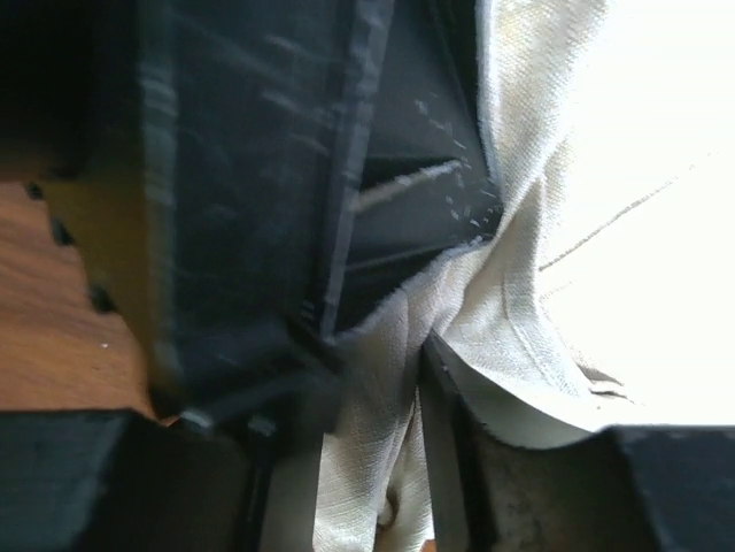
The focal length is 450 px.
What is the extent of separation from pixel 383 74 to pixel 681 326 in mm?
149

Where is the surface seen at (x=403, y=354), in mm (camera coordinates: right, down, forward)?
(8, 21, 131)

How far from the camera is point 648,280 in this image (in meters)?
0.151

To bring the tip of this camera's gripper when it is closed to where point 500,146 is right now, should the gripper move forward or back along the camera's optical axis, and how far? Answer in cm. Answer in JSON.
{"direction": "back", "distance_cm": 2.5}

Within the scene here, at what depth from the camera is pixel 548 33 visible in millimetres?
110

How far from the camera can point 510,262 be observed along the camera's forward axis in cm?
14.1

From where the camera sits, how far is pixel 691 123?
0.422 ft

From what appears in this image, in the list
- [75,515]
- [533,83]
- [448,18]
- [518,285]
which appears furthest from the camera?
[518,285]

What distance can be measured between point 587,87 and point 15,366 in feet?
0.643

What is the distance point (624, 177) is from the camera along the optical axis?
0.134 metres

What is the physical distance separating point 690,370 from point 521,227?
97mm

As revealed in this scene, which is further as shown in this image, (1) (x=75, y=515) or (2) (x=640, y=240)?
(2) (x=640, y=240)

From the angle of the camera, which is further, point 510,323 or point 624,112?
point 510,323

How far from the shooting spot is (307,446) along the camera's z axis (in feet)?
0.302

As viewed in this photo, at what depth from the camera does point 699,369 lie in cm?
17.0

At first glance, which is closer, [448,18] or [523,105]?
[448,18]

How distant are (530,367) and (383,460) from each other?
5.9 centimetres

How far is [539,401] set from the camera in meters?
0.161

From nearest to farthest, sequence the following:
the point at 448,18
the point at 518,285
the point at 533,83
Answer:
the point at 448,18 < the point at 533,83 < the point at 518,285

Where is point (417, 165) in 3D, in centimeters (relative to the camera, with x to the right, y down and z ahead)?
(0.8, -2.3, 8.7)

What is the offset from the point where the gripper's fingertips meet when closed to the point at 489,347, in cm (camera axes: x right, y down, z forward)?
(3.9, 0.4, 0.2)

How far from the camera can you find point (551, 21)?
10.9 cm

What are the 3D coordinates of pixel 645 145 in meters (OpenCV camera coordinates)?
(0.079, -0.040, 0.130)

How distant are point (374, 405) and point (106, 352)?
0.093 meters

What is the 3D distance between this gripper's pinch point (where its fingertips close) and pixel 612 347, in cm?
8.8

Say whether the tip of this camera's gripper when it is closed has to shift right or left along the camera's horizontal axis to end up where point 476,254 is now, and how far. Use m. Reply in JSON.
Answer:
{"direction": "right", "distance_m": 0.032}
